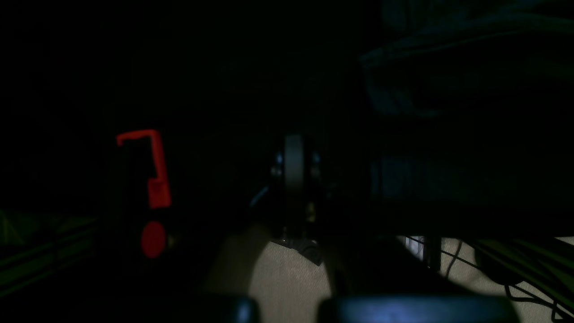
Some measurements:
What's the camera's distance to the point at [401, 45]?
around 0.140 metres
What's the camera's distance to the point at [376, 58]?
around 0.143 metres
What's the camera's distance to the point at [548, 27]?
around 0.132 metres
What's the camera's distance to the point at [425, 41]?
around 0.138 metres
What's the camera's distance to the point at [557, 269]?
around 0.315 metres
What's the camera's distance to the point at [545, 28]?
around 0.133 metres
